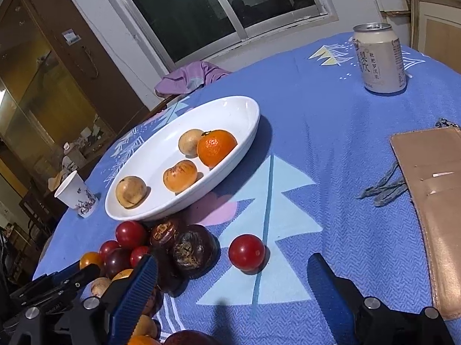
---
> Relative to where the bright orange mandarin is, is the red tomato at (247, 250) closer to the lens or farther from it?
closer
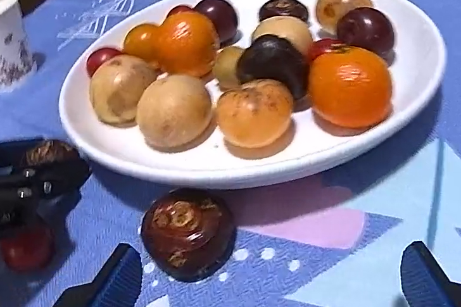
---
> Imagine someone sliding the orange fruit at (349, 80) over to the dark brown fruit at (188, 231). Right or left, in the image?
left
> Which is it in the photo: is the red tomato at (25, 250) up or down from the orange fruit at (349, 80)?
down
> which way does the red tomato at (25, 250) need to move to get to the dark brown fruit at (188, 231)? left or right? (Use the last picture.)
right
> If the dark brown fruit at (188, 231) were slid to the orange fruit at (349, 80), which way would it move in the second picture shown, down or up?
up
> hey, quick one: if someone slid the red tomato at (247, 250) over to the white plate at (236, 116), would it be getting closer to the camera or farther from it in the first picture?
farther
